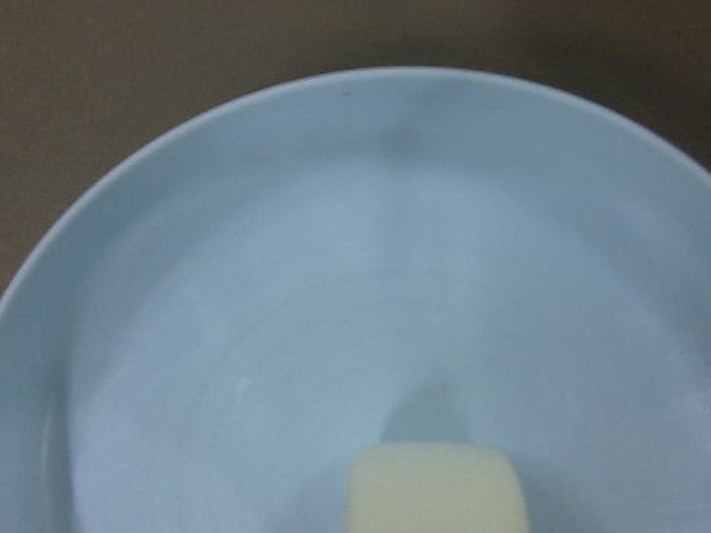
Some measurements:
How far apart, point to point, are the spot at pixel (455, 238) and the spot at pixel (320, 82) in cm? Number only.
4.7
Report the depth value at the spot at pixel (455, 238). Measure in cm. Number only.
15.4
Is the separation between the spot at pixel (621, 271) and the camera under 6 cm?
no
How far back from the lens is the spot at pixel (478, 277) in cm? Number only.
15.6
what is distance of the spot at pixel (320, 82) to the camera
Measure in cm. Number only.
13.0
How far does the spot at pixel (249, 29) lie from the point of view of this shot in cm? Number only.
15.3
What's the depth of the spot at pixel (567, 458) in this frame in cm? Number only.
16.1
